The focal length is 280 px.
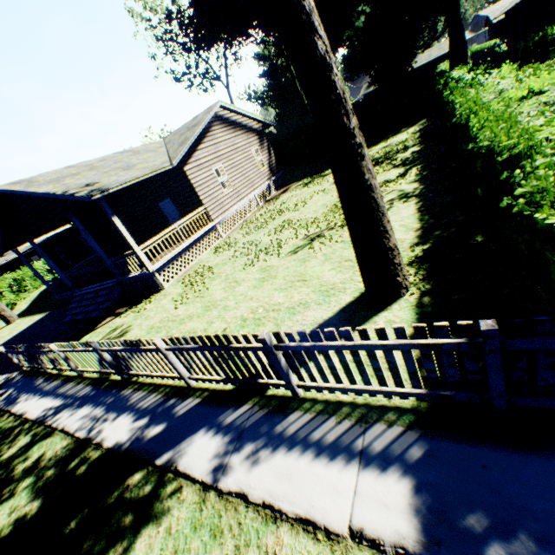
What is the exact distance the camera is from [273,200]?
1938cm

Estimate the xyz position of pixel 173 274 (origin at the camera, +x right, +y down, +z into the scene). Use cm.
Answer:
(-521, -15, 1395)

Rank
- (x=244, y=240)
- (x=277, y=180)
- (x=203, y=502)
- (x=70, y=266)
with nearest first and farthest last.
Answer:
(x=203, y=502), (x=244, y=240), (x=277, y=180), (x=70, y=266)

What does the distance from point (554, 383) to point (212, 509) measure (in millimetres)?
3895

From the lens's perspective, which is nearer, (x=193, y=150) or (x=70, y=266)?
(x=193, y=150)

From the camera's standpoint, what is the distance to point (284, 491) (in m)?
3.18

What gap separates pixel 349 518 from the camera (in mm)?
2719

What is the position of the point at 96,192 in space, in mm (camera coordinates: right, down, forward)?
(-6561, -3068, 10070)

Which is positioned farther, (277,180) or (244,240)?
(277,180)

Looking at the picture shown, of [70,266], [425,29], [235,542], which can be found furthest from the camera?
[425,29]

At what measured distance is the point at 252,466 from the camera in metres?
3.59

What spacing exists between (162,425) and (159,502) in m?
1.38

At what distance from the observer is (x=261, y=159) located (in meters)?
20.9

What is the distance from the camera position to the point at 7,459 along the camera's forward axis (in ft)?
20.1

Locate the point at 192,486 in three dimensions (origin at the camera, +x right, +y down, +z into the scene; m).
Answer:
(-1.13, 2.78, 3.71)

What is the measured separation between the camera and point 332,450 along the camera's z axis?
10.9 ft

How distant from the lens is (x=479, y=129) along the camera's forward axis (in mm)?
5051

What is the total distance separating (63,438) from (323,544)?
601 cm

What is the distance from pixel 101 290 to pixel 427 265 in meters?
14.9

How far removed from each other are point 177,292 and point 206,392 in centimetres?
685

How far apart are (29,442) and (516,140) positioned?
10628 mm

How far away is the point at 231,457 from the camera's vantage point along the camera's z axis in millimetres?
3824

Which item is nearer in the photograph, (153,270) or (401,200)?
(401,200)
